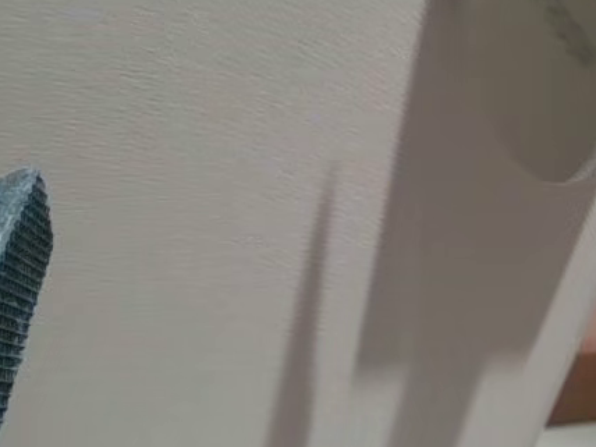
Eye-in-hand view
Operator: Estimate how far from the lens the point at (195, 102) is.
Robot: about 27.5 centimetres
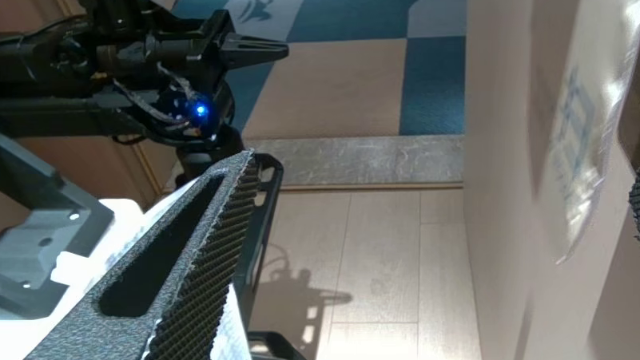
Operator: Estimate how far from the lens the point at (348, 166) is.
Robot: about 156.6 centimetres
